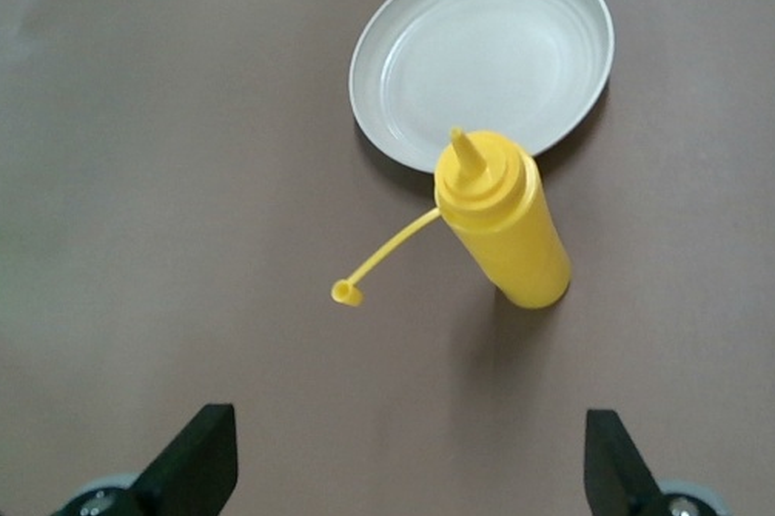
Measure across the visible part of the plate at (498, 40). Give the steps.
Physical span: about 19.7 cm
Edges: (350, 79), (613, 36)
Apparent span = sqrt((613 - 350)^2 + (79 - 36)^2) = 266 px
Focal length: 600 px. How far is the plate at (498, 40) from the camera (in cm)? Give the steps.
Distance = focal length * physical span / apparent span = 600 * 19.7 / 266 = 44.4 cm
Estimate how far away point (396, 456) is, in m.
0.356
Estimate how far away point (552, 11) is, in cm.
44.8
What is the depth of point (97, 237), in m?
0.493
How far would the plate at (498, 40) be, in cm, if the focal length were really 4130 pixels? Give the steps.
Distance = focal length * physical span / apparent span = 4130 * 19.7 / 266 = 305.9 cm
